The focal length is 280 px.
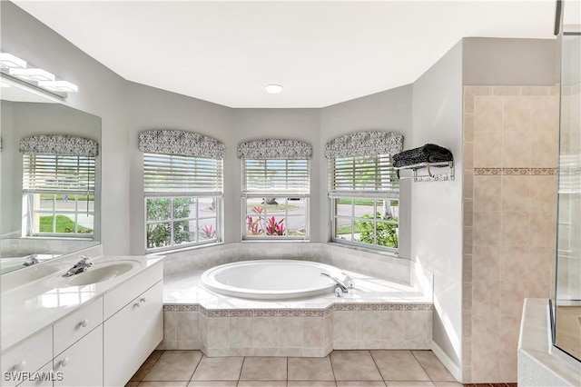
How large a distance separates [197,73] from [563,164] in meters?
2.55

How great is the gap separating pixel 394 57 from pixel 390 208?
1533 millimetres

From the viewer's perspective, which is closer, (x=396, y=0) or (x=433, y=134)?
(x=396, y=0)

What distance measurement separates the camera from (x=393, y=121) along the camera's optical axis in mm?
2979

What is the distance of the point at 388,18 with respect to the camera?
1721mm

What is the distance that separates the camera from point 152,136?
2.89m

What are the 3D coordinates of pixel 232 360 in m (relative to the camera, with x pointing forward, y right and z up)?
(2.25, -0.46, -1.33)

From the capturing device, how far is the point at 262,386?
1954 millimetres

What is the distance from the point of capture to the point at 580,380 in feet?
2.24

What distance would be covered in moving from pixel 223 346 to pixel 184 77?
238cm

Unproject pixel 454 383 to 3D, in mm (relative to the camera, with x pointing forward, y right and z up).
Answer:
(2008, 1167, -1354)

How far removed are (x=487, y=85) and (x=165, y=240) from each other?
3261 mm

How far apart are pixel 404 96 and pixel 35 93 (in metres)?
2.98

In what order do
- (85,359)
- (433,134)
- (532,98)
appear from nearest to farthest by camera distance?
(85,359) < (532,98) < (433,134)

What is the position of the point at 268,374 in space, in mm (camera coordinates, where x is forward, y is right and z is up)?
(2078, -164, -1334)

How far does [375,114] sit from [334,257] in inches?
67.9

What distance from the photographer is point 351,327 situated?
240cm

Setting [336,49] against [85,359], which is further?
[336,49]

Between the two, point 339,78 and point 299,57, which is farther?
point 339,78

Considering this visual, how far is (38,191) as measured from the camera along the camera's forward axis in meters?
1.80

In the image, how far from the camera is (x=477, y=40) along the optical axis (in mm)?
1975

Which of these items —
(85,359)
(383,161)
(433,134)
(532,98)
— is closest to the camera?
(85,359)

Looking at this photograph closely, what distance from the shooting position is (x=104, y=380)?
1.61 m
